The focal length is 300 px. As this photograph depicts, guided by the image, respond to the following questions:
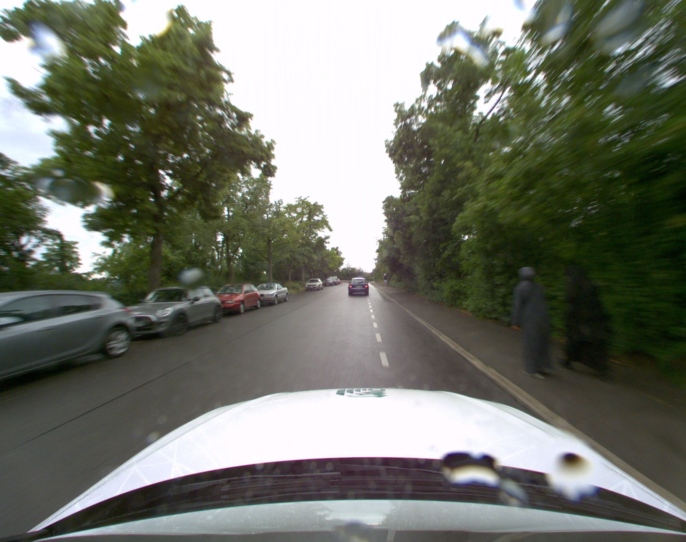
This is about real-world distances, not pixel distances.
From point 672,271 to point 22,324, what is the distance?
9.34 meters

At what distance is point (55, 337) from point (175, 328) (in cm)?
370

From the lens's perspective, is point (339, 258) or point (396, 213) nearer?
point (396, 213)

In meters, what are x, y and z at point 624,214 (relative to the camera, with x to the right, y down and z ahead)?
(3.85, -0.76, 3.93)

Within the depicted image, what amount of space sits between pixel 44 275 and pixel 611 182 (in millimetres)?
20063

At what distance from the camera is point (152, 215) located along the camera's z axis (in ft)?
38.0

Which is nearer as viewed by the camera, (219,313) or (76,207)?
(219,313)

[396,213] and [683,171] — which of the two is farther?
[396,213]

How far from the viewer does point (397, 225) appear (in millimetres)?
17922

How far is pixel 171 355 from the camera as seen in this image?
639 cm

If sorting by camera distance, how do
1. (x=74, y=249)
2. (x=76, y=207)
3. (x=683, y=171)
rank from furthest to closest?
(x=74, y=249), (x=76, y=207), (x=683, y=171)

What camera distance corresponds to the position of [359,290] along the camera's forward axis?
24.2 m

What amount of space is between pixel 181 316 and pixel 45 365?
3.93m

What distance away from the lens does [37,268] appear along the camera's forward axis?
13464 millimetres

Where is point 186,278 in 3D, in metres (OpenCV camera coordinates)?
(-11.28, 0.55, 22.45)

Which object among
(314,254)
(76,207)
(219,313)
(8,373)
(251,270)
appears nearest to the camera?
(8,373)

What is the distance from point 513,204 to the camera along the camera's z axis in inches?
212

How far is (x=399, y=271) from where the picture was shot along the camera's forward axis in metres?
27.6

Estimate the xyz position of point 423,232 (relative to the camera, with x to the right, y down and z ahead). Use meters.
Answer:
(3.98, -1.83, 14.51)

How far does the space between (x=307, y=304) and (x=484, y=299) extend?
1085 centimetres

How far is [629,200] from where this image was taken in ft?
11.7

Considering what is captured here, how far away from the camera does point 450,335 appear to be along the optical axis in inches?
282

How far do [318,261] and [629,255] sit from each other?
48.0 metres
